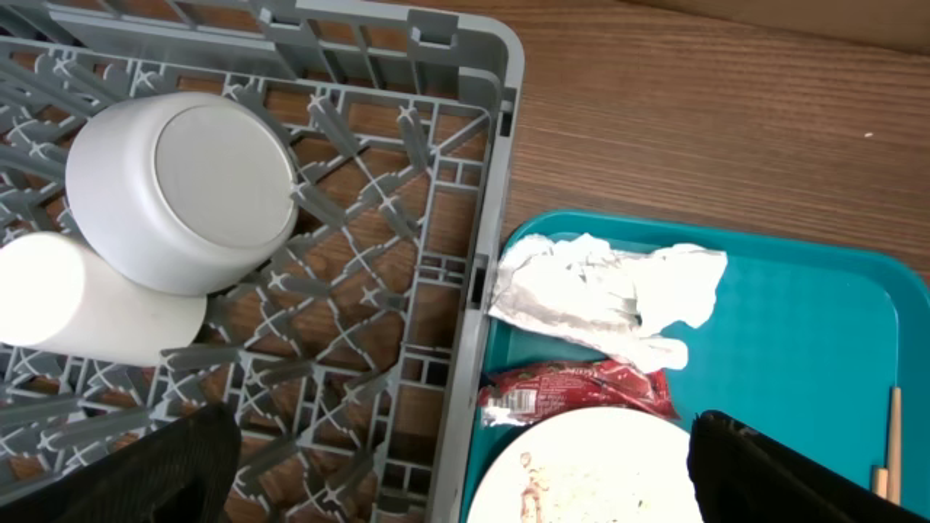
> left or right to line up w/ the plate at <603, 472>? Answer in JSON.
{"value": "right"}
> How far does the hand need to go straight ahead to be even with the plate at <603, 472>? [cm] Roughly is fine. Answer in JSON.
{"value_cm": 15}
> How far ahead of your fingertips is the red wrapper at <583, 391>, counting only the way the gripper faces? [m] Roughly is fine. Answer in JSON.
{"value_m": 0.17}
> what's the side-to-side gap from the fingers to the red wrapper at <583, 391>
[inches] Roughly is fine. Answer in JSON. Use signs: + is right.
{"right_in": 3}
